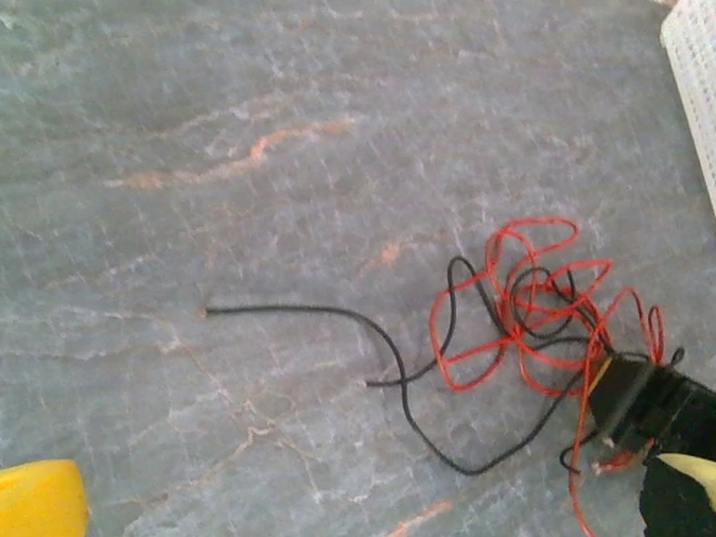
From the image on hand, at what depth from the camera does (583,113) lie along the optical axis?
53.6cm

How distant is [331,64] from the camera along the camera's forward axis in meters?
0.427

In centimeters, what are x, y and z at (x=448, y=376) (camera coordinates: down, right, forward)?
(7.3, 6.1, 38.5)

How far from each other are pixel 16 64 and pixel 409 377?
0.991 ft

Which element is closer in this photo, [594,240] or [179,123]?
[179,123]

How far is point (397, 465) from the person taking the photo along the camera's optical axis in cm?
35.2

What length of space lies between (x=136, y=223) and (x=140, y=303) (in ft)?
0.160

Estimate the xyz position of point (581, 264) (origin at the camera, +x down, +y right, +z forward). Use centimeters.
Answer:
(-0.3, 18.5, 47.2)

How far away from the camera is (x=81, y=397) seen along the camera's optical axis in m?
0.290

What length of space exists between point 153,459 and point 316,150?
0.224 m

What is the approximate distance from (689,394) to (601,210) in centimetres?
20.7

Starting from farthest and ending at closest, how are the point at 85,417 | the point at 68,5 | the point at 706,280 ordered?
the point at 706,280
the point at 68,5
the point at 85,417

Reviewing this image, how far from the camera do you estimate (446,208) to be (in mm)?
431

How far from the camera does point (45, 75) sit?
1.094 feet

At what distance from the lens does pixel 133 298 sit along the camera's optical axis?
31.6 centimetres

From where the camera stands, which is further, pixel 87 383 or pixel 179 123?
pixel 179 123

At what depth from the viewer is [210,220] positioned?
0.349 m

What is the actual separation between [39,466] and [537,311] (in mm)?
398

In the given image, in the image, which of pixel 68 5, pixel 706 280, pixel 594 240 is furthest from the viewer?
pixel 706 280

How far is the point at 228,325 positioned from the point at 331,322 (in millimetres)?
66

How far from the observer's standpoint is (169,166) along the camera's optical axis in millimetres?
349

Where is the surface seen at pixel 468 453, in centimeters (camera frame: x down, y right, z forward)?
(12.3, 7.3, 37.5)
